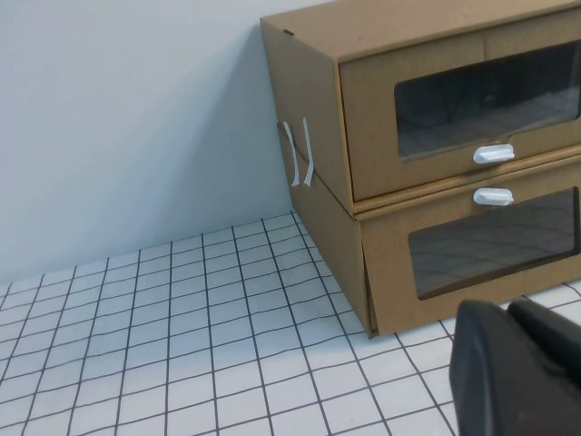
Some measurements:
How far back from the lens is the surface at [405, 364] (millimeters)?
514 millimeters.
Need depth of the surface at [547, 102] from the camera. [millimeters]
499 millimeters.
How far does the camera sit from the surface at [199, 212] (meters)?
0.816 meters.
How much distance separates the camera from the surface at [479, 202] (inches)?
20.2 inches.
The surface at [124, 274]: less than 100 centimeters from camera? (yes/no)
Yes.
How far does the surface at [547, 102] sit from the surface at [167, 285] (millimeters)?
480 millimeters.
